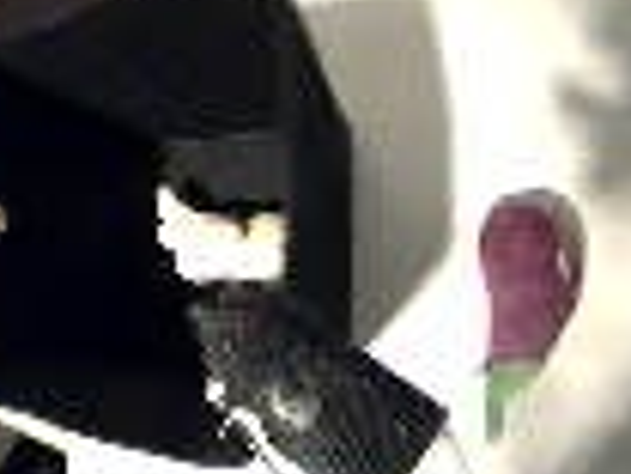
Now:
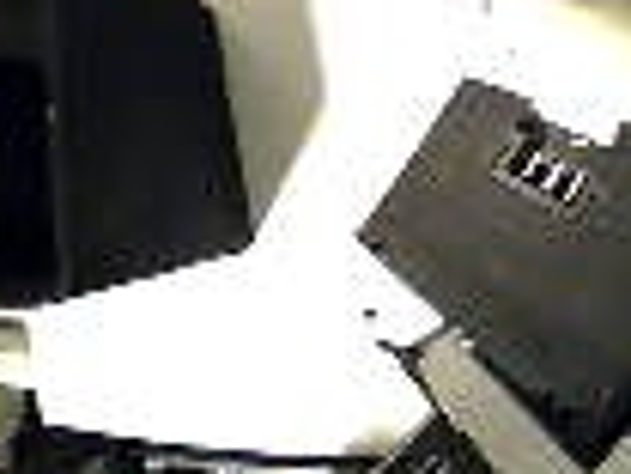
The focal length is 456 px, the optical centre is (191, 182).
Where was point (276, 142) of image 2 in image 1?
[385, 290]
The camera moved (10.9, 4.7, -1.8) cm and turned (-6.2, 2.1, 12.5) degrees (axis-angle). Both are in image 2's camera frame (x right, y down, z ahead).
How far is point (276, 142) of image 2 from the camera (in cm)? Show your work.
Same point in image 1: (385, 290)
Lens distortion: too large to triangulate
Estimated depth ~ 45.6 cm
